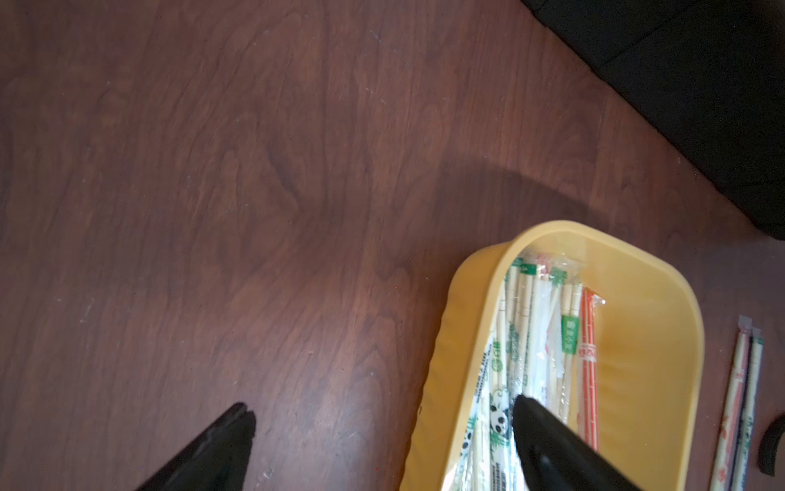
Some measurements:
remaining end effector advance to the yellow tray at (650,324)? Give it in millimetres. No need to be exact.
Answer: 89 mm ahead.
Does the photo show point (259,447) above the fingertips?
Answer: No.
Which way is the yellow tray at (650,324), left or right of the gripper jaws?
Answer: Right, I think.
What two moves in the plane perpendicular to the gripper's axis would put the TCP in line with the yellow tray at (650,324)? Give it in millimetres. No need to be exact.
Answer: Go 187 mm right and 46 mm down.
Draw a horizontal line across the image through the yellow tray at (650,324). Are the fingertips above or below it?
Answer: The fingertips appear below the yellow tray at (650,324) in the image.
